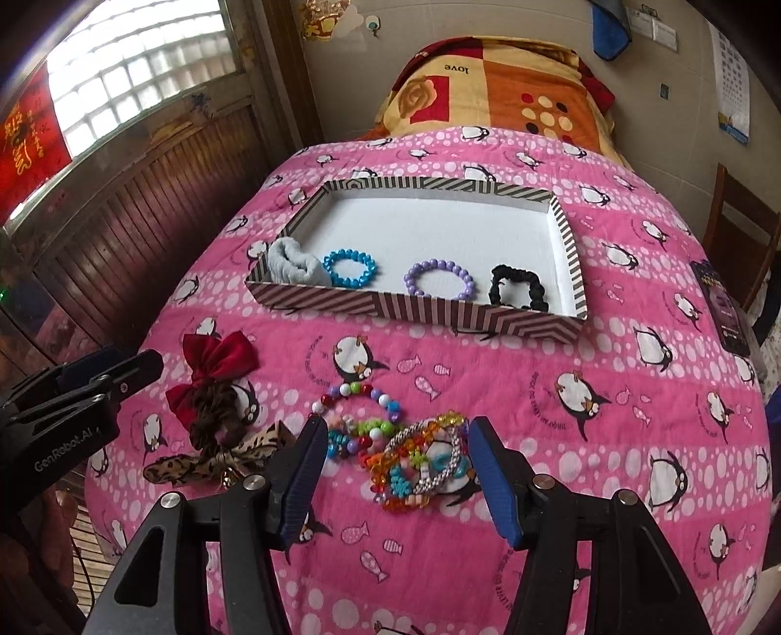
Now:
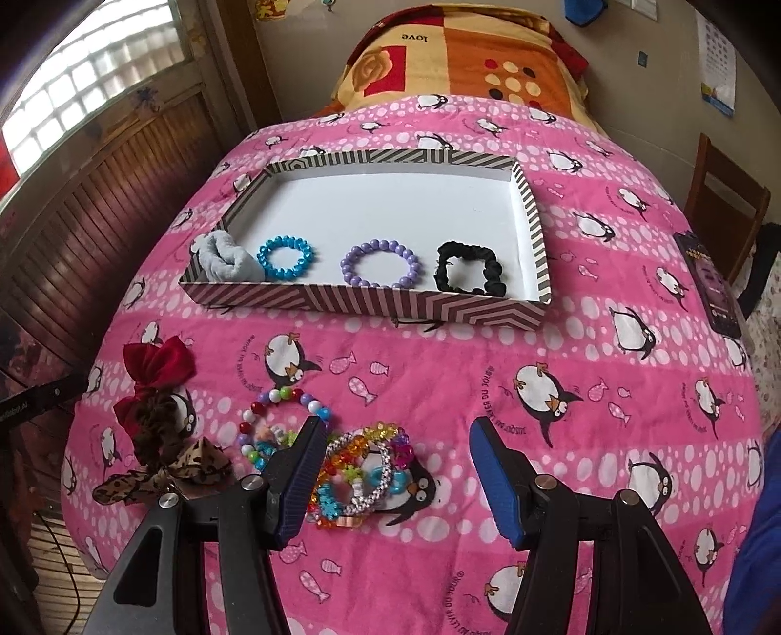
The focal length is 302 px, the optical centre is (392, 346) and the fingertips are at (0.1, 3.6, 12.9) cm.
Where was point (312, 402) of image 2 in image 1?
[382, 396]
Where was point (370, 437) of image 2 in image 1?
[439, 425]
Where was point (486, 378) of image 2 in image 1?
[533, 382]
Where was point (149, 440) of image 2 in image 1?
[209, 425]
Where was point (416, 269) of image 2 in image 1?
[472, 287]
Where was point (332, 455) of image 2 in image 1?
[401, 441]
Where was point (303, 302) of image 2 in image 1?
[373, 308]
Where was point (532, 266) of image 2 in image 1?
[569, 289]
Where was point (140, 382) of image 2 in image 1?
[200, 371]
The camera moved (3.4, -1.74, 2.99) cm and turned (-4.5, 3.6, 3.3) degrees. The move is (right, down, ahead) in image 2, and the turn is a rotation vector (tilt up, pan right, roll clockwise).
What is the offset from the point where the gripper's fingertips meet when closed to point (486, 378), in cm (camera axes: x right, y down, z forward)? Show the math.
Same point in image 1: (533, 382)
Lens distortion: small
With the camera's turn undone = (533, 382) rotated by (4.5, -3.6, -3.3) degrees = (511, 350)
Shift in y = 350 - 378 = -28 px
Pixels from centre = 350 - 346 = 4 px
Depth = (focal length × move down - pixels from centre × move ahead) / shift = (302 × (-1.74) - 4 × 2.99) / (-28) = (-525.48 - 11.96) / (-28) = -537.44 / (-28) = 19.2 cm
Right of the camera ≈ 6.2 cm
Down from the camera ≈ 2.1 cm
Offset = (right, down, depth) - fingertips = (6.2, 2.1, 19.2) - (0.1, 3.6, 12.9) = (6.1, -1.5, 6.3) cm
Between the fingers? no
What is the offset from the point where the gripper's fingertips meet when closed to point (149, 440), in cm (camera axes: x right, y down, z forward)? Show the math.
Same point in image 1: (209, 425)
Lens distortion: too large to triangulate
Estimated depth ≈ 16.9 cm
Right of the camera ≈ -19.0 cm
Down from the camera ≈ 7.4 cm
Offset = (right, down, depth) - fingertips = (-19.0, 7.4, 16.9) - (0.1, 3.6, 12.9) = (-19.1, 3.8, 4.0) cm
Between the fingers? no
